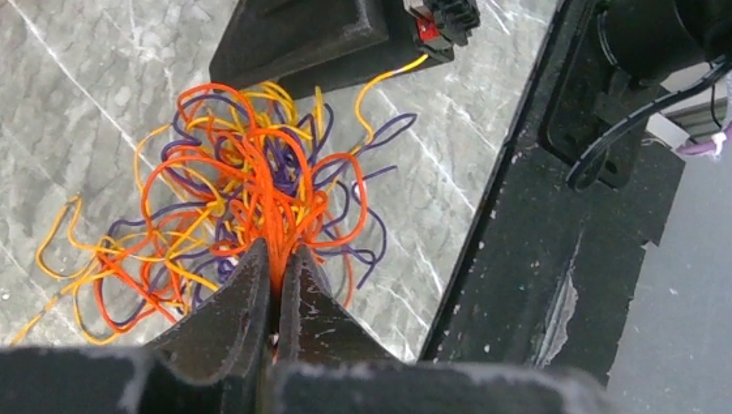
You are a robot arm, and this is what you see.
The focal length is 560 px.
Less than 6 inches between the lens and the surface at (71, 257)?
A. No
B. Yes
A
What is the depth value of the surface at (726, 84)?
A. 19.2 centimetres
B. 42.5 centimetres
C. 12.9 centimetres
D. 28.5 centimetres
B
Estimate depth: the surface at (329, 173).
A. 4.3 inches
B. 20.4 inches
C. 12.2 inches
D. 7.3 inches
C
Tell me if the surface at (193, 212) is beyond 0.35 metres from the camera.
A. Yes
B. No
B
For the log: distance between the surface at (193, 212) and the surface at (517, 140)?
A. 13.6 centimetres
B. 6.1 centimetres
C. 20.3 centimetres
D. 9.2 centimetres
C
